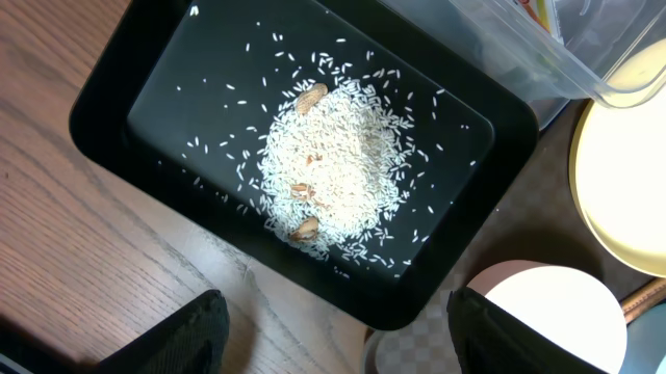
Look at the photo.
The arm's lateral step to align the jaws with the black tray at (139,114) is 6 inches left.
The black tray at (139,114) sits 10 inches from the camera.
